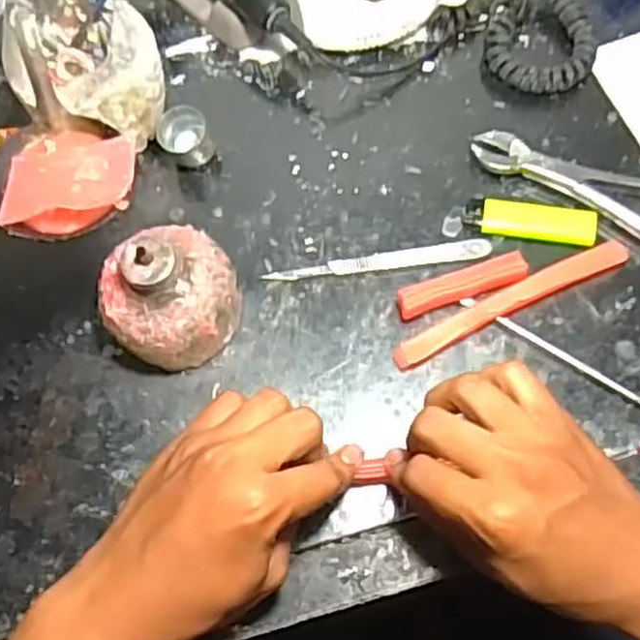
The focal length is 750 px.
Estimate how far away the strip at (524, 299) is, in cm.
44.3
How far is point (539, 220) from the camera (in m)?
0.452
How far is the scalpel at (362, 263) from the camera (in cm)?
45.9
